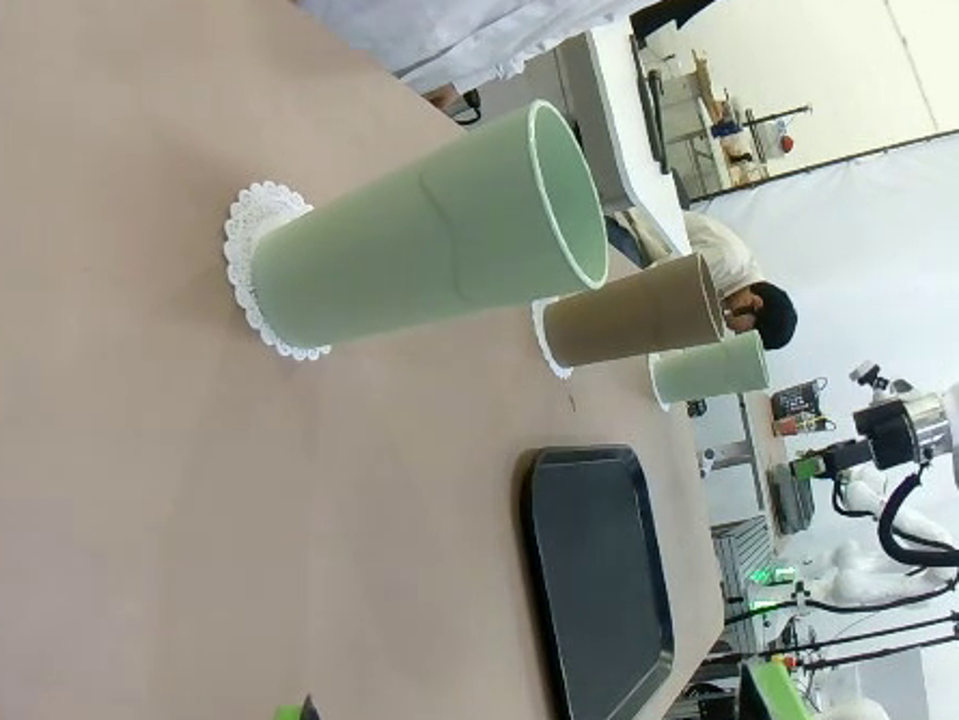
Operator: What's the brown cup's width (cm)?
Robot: Best guess: 7.1 centimetres.
